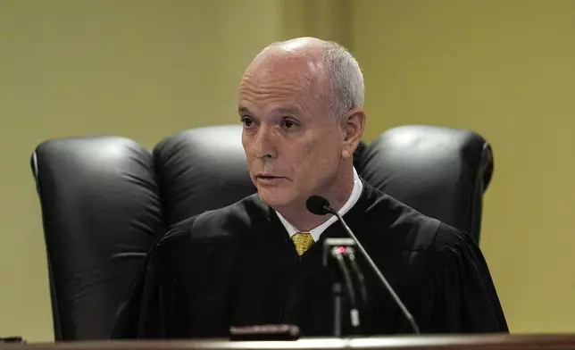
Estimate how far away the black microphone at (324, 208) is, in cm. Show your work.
Opposite edges: (307, 199), (419, 327)
Actual size across the view ≈ 21.6 cm
Size in pixels = √((419 − 307)² + (327 − 199)²) = 170 px
Focal length ≈ 3030 px
Distance = focal length × actual size / size in pixels = 3030 × 21.6 / 170 = 385.0 cm
